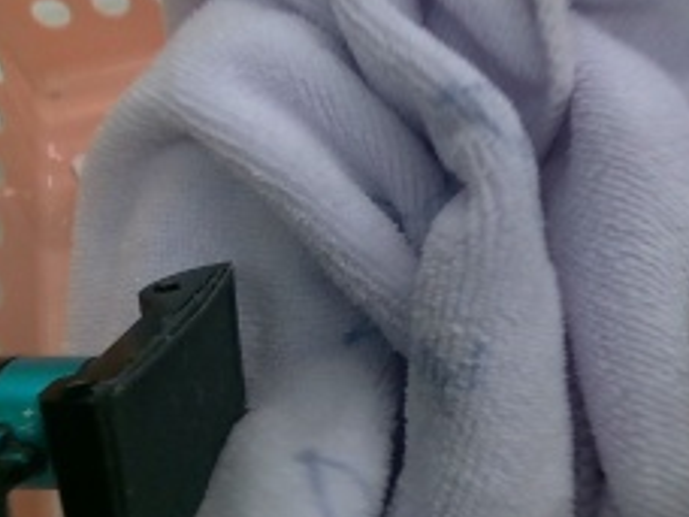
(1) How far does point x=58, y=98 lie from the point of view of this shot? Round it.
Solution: The depth is 0.21 m.
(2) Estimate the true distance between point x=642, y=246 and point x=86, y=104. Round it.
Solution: Around 0.17 m.
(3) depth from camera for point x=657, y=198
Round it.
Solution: It's about 0.09 m away.
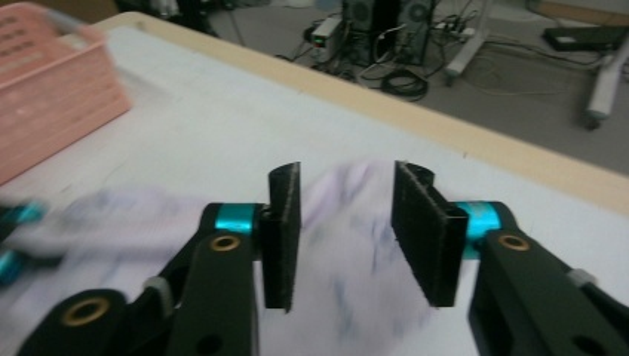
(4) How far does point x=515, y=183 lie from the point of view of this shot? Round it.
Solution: The depth is 0.29 m.
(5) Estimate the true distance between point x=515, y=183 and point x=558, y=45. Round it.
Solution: Around 1.90 m.
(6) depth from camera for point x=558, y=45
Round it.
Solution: It's about 1.68 m away.
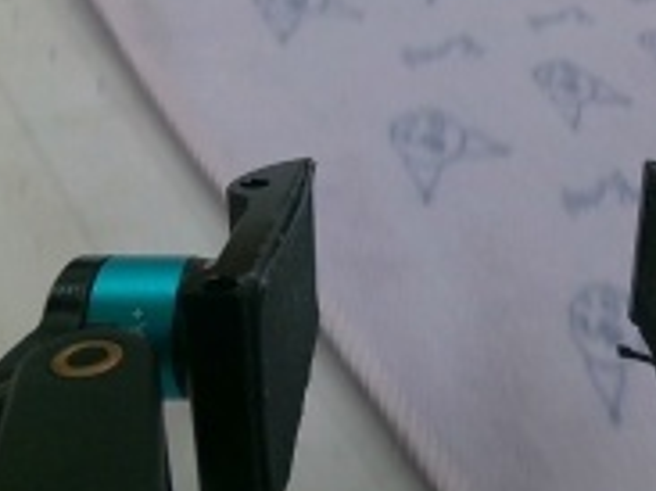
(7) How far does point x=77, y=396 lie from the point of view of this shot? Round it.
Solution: The depth is 0.07 m.
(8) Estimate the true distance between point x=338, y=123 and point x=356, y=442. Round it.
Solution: Around 0.08 m.
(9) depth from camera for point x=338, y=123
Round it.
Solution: It's about 0.18 m away.
